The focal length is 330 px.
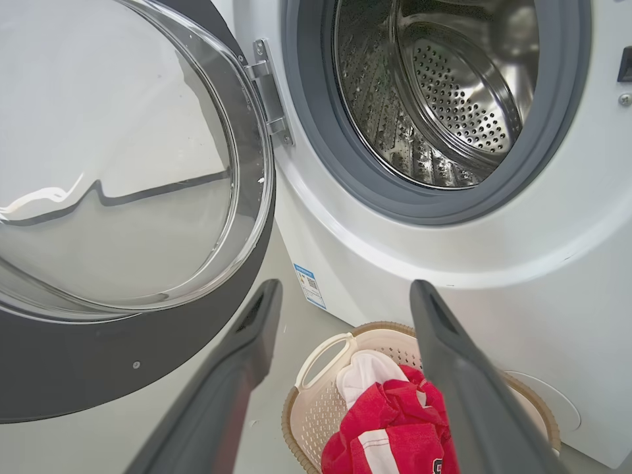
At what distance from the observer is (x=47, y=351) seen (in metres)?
0.283

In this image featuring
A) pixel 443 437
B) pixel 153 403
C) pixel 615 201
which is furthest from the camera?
pixel 153 403

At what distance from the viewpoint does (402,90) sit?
75.0 centimetres

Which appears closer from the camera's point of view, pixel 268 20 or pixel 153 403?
pixel 268 20

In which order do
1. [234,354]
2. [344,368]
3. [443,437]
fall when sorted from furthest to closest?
[344,368] → [443,437] → [234,354]

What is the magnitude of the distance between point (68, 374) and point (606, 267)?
0.495m

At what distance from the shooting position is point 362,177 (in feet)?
1.614

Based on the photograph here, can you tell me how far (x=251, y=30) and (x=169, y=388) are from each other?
28.52 inches

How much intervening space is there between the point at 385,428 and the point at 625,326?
298 millimetres

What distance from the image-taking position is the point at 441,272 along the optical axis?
0.432 m

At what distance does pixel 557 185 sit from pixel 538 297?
0.120 m

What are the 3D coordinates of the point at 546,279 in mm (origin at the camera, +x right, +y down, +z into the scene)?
(231, 42, 305)

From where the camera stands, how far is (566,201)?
0.911ft

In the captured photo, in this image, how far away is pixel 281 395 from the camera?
24.63 inches

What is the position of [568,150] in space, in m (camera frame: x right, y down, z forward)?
(0.211, -0.073, 0.260)

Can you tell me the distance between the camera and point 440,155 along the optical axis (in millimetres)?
727

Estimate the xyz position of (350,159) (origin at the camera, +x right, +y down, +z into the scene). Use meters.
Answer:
(0.054, -0.119, 0.511)

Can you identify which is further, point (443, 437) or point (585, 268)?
point (443, 437)

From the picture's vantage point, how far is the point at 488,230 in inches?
13.88

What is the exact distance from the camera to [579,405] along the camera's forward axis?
34.7 cm

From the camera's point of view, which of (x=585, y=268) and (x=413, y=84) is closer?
(x=585, y=268)

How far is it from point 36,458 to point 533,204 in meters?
1.010

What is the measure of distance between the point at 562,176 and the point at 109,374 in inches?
18.54
